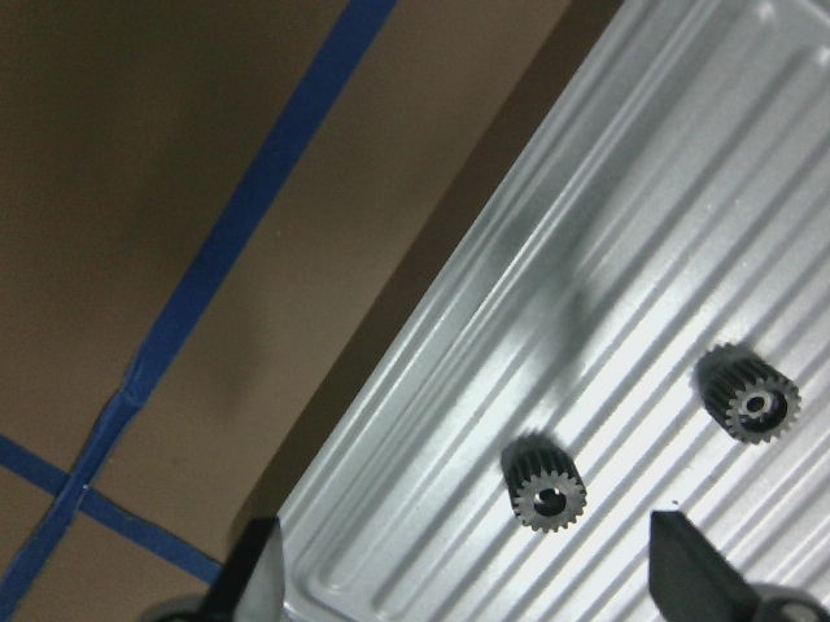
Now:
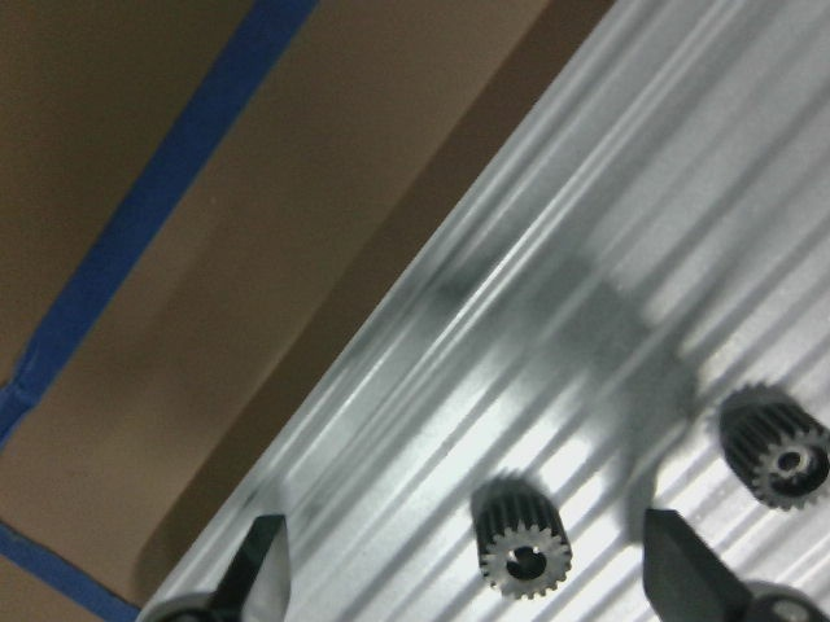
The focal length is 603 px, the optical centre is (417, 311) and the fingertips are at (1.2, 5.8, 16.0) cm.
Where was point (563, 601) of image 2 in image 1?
[584, 536]
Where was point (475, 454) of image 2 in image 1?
[501, 419]
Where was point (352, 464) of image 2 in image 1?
[402, 435]
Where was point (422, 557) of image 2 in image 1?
[464, 507]
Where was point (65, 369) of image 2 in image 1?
[165, 377]
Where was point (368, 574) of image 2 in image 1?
[421, 525]
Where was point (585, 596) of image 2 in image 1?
[602, 531]
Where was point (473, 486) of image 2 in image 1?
[502, 445]
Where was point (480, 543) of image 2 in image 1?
[511, 489]
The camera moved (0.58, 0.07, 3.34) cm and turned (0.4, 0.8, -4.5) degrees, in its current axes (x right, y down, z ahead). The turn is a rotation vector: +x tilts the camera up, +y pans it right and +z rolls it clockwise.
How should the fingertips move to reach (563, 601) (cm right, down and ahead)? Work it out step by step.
In image 1: (584, 536)
Lens distortion: small
Without the rotation = (584, 536) rotated by (-0.4, -0.8, 4.5) degrees = (557, 552)
Disparity in y = 552 - 601 = -49 px
Pixels from centre = 552 - 311 = 241 px
Depth = (focal length × move down - pixels from centre × move ahead) / disparity = (603 × 0.07 - 241 × 3.34) / (-49) = (42.21 - 804.94) / (-49) = -762.73 / (-49) = 15.6 cm
Right of the camera = (x - centre x) × depth / focal length = (563 - 417) × 15.6 / 603 = 3.8 cm
Down from the camera = (y - centre y) × depth / focal length = (601 - 311) × 15.6 / 603 = 7.5 cm
From the fingertips = (right, down, depth) - fingertips = (3.8, 7.5, 15.6) - (1.2, 5.8, 16.0) = (2.6, 1.7, -0.4) cm
Would closing now pinch that exact spot? maybe
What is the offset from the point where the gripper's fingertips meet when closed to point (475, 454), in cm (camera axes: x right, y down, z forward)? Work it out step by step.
In image 1: (501, 419)
Lens distortion: small
Without the rotation = (501, 419) rotated by (-0.4, -0.8, 4.5) degrees = (484, 429)
Disparity in y = 429 - 454 = -25 px
Pixels from centre = 429 - 311 = 118 px
Depth = (focal length × move down - pixels from centre × move ahead) / disparity = (603 × 0.07 - 118 × 3.34) / (-25) = (42.21 - 394.12) / (-25) = -351.91 / (-25) = 14.1 cm
Right of the camera = (x - centre x) × depth / focal length = (475 - 417) × 14.1 / 603 = 1.4 cm
Down from the camera = (y - centre y) × depth / focal length = (454 - 311) × 14.1 / 603 = 3.3 cm
From the fingertips = (right, down, depth) - fingertips = (1.4, 3.3, 14.1) - (1.2, 5.8, 16.0) = (0.2, -2.5, -1.9) cm
Would closing now pinch that exact spot? no
